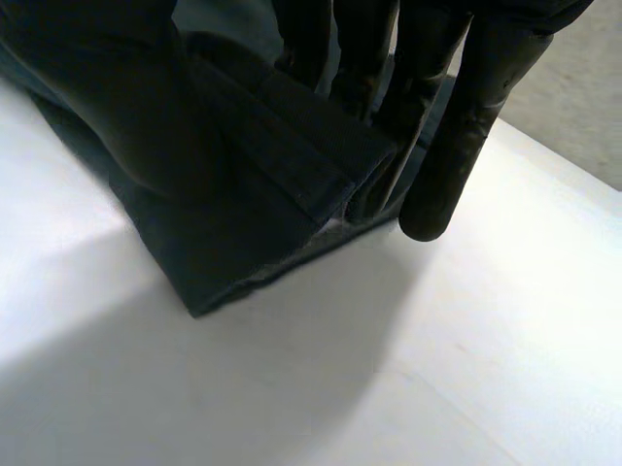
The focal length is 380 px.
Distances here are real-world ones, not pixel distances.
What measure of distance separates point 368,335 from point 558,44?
1.829 feet

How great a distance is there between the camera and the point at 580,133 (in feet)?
1.704

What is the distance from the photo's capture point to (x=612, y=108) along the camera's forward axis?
49.2 centimetres

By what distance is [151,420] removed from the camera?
0.292 feet

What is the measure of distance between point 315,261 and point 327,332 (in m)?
0.031

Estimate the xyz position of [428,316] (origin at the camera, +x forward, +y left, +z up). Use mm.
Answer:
(147, -46, -34)

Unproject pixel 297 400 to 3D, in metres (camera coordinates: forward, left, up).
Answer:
(0.105, 0.003, -0.047)

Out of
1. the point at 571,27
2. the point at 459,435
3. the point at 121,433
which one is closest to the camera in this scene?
the point at 121,433

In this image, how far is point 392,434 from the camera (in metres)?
0.109

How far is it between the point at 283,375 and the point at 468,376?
0.229ft

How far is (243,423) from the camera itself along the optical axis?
0.313 ft

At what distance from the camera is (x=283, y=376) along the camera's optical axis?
10.8cm

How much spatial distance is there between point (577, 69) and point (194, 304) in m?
0.595

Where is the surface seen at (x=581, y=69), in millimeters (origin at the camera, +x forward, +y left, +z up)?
(496, -358, 210)

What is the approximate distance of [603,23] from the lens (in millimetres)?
471

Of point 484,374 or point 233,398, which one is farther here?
point 484,374

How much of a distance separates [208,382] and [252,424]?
0.051ft

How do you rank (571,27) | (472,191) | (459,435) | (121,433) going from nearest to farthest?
(121,433) < (459,435) < (472,191) < (571,27)

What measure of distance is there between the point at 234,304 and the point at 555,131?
58.1 cm

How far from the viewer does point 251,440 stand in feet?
0.306

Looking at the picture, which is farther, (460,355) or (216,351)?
(460,355)

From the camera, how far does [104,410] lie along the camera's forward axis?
0.088m

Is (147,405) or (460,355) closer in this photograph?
(147,405)
